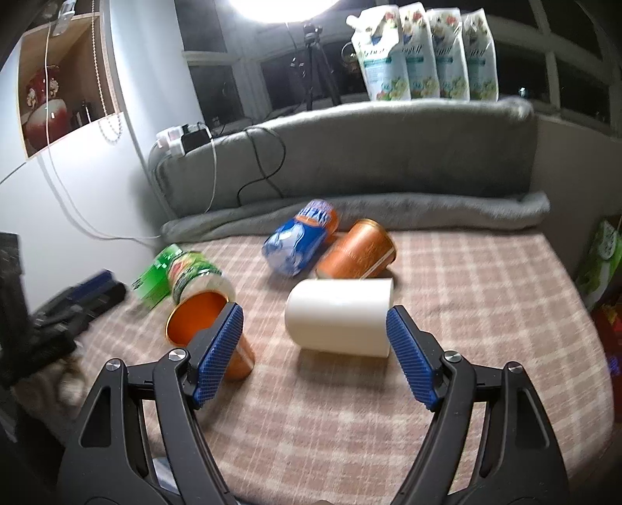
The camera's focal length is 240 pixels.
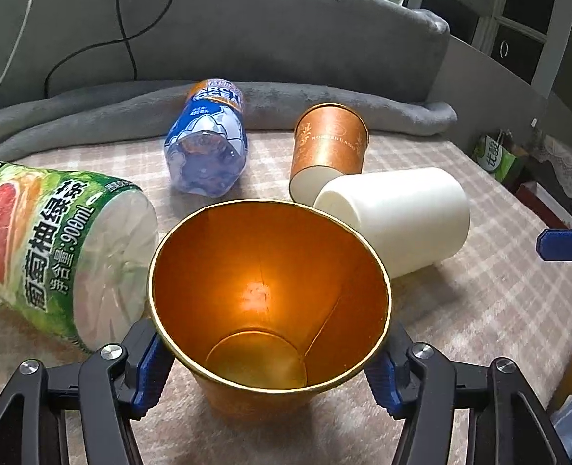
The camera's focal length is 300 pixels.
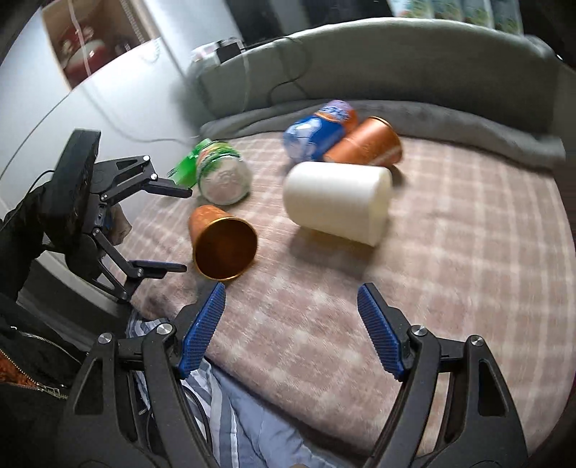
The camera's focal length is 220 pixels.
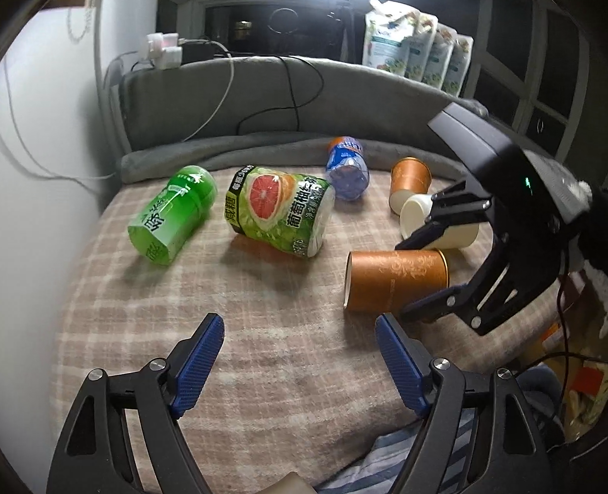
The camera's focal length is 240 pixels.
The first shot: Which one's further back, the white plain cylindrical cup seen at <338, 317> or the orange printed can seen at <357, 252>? orange printed can
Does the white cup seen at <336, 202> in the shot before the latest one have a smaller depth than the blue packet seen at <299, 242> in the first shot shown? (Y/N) Y
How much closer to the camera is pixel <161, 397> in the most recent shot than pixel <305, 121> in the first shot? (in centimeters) 30.9
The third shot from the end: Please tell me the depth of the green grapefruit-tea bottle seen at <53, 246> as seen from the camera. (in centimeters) 8.3
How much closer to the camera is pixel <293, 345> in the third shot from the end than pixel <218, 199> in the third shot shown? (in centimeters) 17.7
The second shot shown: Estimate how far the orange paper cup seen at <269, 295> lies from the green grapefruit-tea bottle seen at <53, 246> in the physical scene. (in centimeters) 9.1
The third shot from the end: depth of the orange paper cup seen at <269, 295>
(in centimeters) 13.2
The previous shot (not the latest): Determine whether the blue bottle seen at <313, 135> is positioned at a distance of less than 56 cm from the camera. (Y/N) Y
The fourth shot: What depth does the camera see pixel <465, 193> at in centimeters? 17.4
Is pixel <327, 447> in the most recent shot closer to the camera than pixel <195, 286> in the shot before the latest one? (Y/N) Y
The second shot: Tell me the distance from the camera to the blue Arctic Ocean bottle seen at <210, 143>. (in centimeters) 19.9
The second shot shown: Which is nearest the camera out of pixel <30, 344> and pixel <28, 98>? pixel <30, 344>
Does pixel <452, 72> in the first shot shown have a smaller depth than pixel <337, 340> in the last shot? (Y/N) N
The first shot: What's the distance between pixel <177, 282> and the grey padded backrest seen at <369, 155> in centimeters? 34.1
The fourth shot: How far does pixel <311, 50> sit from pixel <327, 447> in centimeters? 134.8
